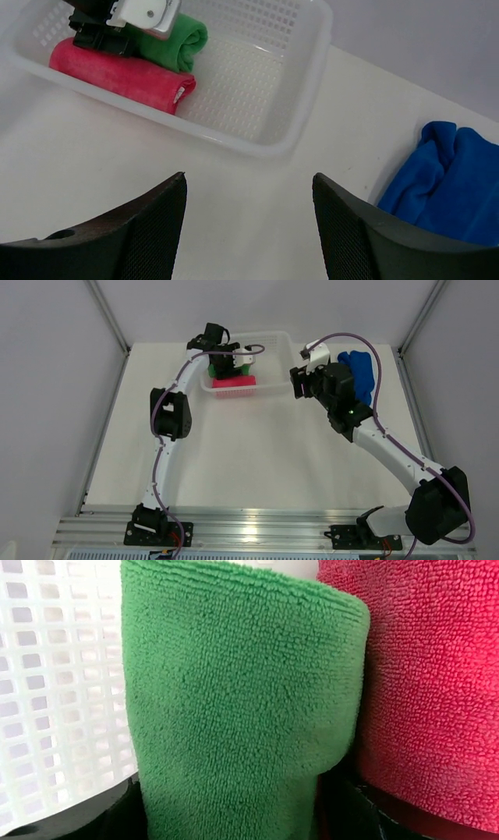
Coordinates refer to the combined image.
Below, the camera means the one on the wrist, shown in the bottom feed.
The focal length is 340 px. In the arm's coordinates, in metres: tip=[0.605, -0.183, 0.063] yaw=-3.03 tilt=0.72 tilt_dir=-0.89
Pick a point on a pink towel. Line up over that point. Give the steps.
Pink towel: pixel (445, 672)
Going straight down, the gripper lands at: (242, 764)
Offset right in the picture ≈ 0.070 m
Offset up in the picture ≈ 0.048 m
Picture right, in the arm's axes = (cos(yaw), sin(yaw)) = (cos(-3.03), sin(-3.03)) = (-0.994, -0.111)
Picture up, in the arm's axes = (-sin(yaw), cos(yaw)) = (0.111, -0.994)
Move = offset right × picture right + offset up × picture up = 0.070 × (-0.994, -0.111) + 0.048 × (0.111, -0.994) = (-0.064, -0.055) m
New position = tip + move = (0.605, -0.183) + (-0.064, -0.055) = (0.541, -0.238) m
Distance to move = √((-0.064)² + (-0.055)²) = 0.084 m
Lined up before moving (within 0.02 m)? 0.084 ≥ 0.02, so no
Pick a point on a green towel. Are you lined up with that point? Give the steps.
Green towel: pixel (235, 733)
Going straight down, the gripper lands at: (242, 764)
Offset right in the picture ≈ 0.025 m (measured parallel to the ground, though from here the point appears left of the landing spot)
Offset up in the picture ≈ 0.034 m
Picture right, in the arm's axes = (cos(yaw), sin(yaw)) = (cos(-3.03), sin(-3.03)) = (-0.994, -0.111)
Picture up, in the arm's axes = (-sin(yaw), cos(yaw)) = (0.111, -0.994)
Move = offset right × picture right + offset up × picture up = 0.025 × (-0.994, -0.111) + 0.034 × (0.111, -0.994) = (-0.021, -0.037) m
New position = tip + move = (0.605, -0.183) + (-0.021, -0.037) = (0.584, -0.220) m
Distance to move = √((-0.021)² + (-0.037)²) = 0.043 m
Lined up (within 0.02 m)? 0.043 ≥ 0.02, so no
